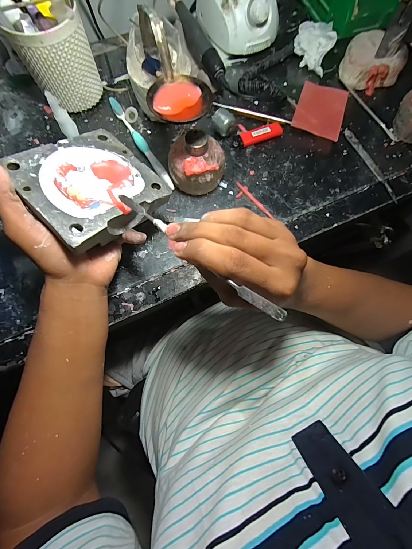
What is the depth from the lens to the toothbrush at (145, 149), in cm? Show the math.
Edges: (109, 97), (173, 190)
True span parallel to the image plane ≈ 17.3 cm
Apparent span = √((173 - 109)² + (190 - 97)²) = 113 px
Focal length ≈ 250 px
Distance from the camera = focal length × true span / apparent span = 250 × 17.3 / 113 = 38.3 cm
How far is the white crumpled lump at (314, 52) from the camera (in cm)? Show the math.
Edges: (320, 21), (320, 77)
True span parallel to the image plane ≈ 9.6 cm
Apparent span = 77 - 21 = 56 px
Distance from the camera = focal length × true span / apparent span = 250 × 9.6 / 56 = 42.9 cm
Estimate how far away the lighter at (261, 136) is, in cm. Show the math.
Edges: (232, 142), (282, 127)
True span parallel to the image plane ≈ 8.1 cm
Apparent span = √((282 - 232)² + (142 - 127)²) = 52 px
Distance from the camera = focal length × true span / apparent span = 250 × 8.1 / 52 = 38.9 cm
